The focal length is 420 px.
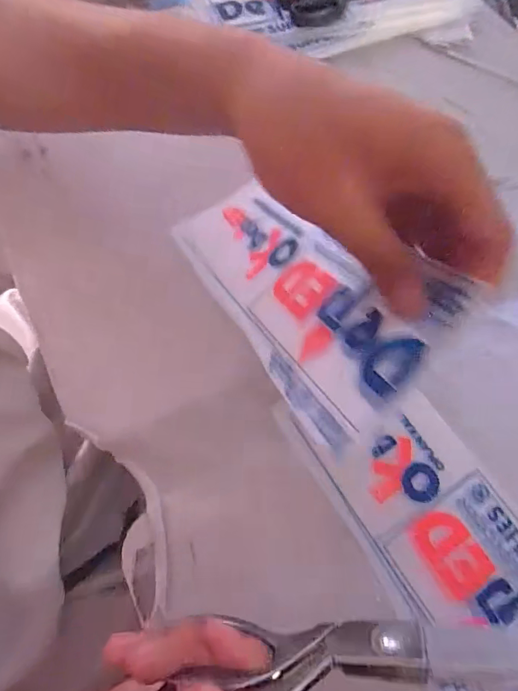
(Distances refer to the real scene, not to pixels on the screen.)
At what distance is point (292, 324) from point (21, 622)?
0.969ft

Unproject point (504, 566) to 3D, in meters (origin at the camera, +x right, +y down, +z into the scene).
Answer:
(0.153, 0.138, 0.265)

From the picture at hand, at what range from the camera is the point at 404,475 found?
0.283 m

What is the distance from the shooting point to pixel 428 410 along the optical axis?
296 millimetres

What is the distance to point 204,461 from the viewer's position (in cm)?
28.6

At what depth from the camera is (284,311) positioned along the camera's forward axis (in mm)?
269

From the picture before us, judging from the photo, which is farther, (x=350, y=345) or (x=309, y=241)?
(x=309, y=241)

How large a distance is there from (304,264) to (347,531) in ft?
0.564

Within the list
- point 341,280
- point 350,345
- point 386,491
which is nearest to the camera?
point 350,345

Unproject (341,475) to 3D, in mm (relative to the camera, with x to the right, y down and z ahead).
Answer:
(55, 86, 279)

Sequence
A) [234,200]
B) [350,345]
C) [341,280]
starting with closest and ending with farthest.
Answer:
[350,345] → [341,280] → [234,200]

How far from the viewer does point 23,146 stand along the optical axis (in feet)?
1.219

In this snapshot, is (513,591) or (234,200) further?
(234,200)

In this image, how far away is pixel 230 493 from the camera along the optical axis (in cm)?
27.8

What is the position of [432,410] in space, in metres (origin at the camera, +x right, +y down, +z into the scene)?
(0.122, 0.045, 0.297)

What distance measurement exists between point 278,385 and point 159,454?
0.100 metres

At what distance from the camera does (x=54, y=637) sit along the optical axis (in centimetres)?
32.0

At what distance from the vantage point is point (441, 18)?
0.441 m

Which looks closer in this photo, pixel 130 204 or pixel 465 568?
pixel 465 568

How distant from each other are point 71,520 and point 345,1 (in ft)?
1.862

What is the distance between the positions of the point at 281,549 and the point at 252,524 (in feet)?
0.075

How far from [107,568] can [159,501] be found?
0.426ft

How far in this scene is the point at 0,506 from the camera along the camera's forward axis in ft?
1.032
